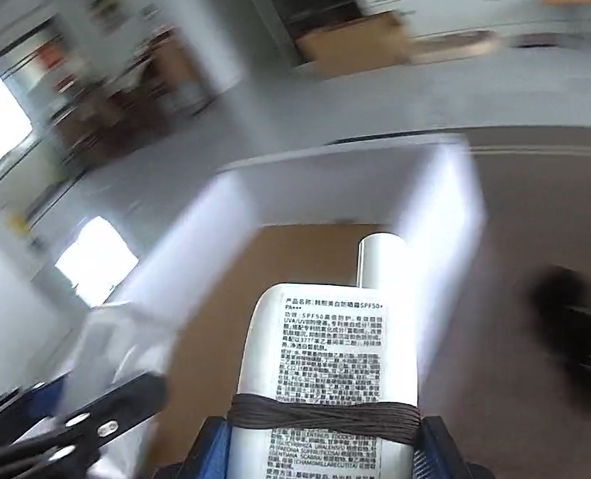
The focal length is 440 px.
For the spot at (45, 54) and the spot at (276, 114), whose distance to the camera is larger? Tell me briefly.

I'd go with the spot at (45, 54).

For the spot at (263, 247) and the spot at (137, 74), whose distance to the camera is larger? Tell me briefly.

I'd go with the spot at (137, 74).

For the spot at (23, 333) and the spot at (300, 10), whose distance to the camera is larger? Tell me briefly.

I'd go with the spot at (300, 10).

